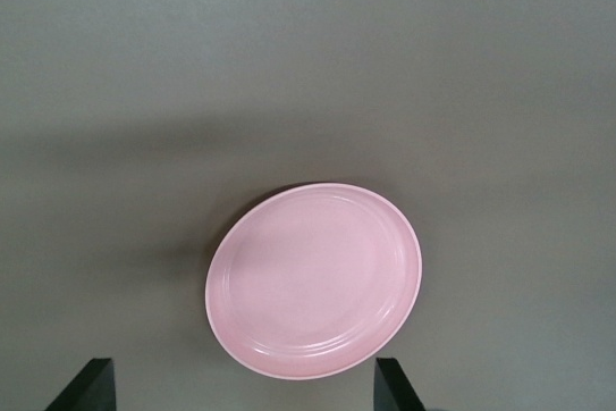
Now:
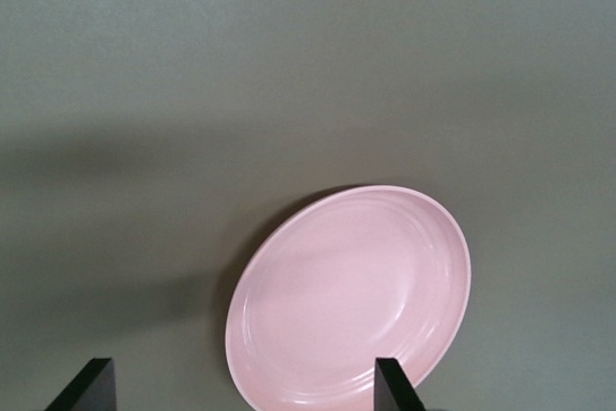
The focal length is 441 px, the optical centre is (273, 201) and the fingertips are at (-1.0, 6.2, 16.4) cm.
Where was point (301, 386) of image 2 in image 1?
[274, 343]
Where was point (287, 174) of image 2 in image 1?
[261, 169]
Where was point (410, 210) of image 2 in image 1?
[368, 206]
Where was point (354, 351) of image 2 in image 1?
[322, 320]
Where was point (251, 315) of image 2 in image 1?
[230, 281]
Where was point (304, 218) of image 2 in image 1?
[272, 205]
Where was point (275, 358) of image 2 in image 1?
[251, 318]
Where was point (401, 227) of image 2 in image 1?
[362, 219]
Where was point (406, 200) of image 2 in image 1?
[363, 197]
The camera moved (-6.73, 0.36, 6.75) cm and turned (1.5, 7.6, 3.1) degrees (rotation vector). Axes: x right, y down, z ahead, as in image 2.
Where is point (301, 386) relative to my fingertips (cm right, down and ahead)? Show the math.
In image 1: (274, 343)
Lens distortion: small
With the camera's turn undone = (274, 343) rotated by (-1.5, -7.6, -3.1) degrees = (223, 358)
Shift in x = 223 - 301 = -78 px
Pixels from centre = 223 - 273 = -50 px
Depth = (focal length * move right - pixels from centre * move ahead) / shift = (441 * (-6.73) - (-50) * 6.75) / (-78) = (-2967.93 - (-337.5)) / (-78) = -2630.43 / (-78) = 33.7 cm
Right of the camera = (x - centre x) * depth / focal length = (301 - 273) * 33.7 / 441 = 2.1 cm
Down from the camera = (y - centre y) * depth / focal length = (386 - 201) * 33.7 / 441 = 14.1 cm
From the fingertips = (right, down, depth) - fingertips = (2.1, 14.1, 33.7) - (-1.0, 6.2, 16.4) = (3.1, 7.9, 17.3) cm
Between the fingers? no
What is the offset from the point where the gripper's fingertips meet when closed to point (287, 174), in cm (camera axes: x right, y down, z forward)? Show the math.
In image 1: (261, 169)
Lens distortion: small
With the camera's turn undone = (261, 169) rotated by (-1.5, -7.6, -3.1) degrees = (201, 183)
Shift in x = 201 - 287 = -86 px
Pixels from centre = 201 - 273 = -72 px
Depth = (focal length * move right - pixels from centre * move ahead) / shift = (441 * (-6.73) - (-72) * 6.75) / (-86) = (-2967.93 - (-486)) / (-86) = -2481.93 / (-86) = 28.9 cm
Right of the camera = (x - centre x) * depth / focal length = (287 - 273) * 28.9 / 441 = 0.9 cm
Down from the camera = (y - centre y) * depth / focal length = (174 - 201) * 28.9 / 441 = -1.8 cm
From the fingertips = (right, down, depth) - fingertips = (0.9, -1.8, 28.9) - (-1.0, 6.2, 16.4) = (1.9, -8.0, 12.5) cm
Between the fingers? no
